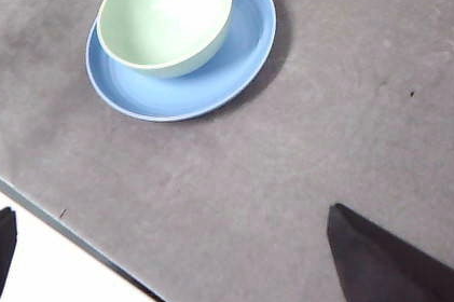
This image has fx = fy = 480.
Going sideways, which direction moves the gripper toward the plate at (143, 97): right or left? Left
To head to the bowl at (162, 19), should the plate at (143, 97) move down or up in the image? Up
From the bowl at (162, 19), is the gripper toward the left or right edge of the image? Right
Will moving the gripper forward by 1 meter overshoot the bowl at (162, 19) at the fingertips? Yep
